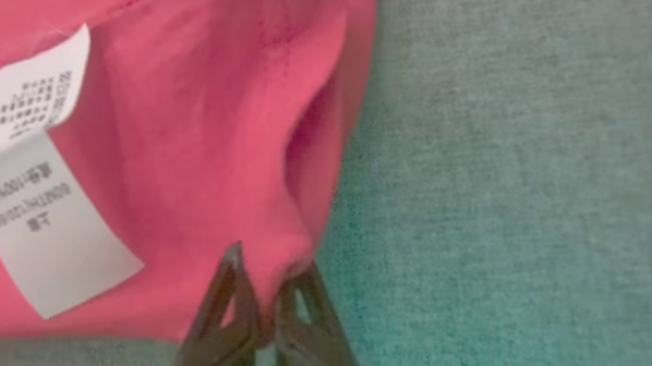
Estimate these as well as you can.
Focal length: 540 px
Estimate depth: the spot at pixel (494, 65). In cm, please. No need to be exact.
The depth is 13 cm.
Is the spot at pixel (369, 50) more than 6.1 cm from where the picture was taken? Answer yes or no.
yes
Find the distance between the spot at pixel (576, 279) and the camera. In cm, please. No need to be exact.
That's 12 cm.
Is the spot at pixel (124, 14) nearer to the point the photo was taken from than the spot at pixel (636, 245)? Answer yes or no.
no
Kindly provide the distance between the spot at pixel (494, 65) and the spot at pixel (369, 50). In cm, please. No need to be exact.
approx 3 cm
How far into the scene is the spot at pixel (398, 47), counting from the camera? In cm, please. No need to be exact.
14 cm or so.
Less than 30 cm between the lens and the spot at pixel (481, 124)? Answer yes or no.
yes
